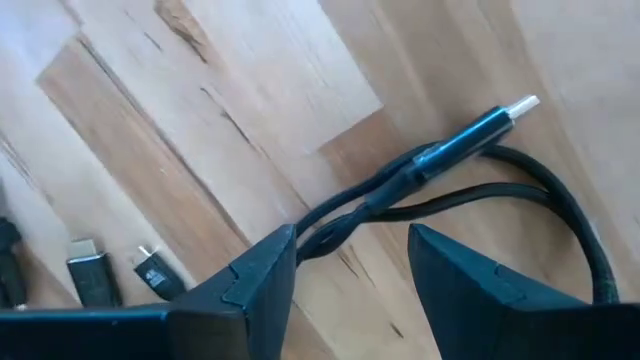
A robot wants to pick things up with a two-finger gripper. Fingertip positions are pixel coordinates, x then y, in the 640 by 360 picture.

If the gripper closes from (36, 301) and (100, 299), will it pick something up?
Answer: No

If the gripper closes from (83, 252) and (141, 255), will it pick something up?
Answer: No

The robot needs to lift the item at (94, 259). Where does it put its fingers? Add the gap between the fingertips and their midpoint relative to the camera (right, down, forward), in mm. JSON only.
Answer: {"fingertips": [[65, 256], [138, 285]], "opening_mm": 49, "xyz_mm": [-132, 53, 189]}

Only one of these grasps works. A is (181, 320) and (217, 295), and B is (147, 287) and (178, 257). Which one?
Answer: B

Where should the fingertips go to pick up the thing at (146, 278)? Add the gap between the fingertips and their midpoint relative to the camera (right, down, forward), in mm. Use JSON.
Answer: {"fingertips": [[137, 290], [189, 253]], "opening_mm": 50, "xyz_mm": [-93, 52, 181]}

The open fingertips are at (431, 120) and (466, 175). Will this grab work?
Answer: Yes

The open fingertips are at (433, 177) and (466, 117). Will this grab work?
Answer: No

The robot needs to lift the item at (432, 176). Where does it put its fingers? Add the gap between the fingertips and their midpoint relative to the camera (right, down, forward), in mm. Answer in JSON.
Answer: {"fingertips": [[423, 111], [463, 185]], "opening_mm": 34, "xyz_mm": [46, -12, 126]}

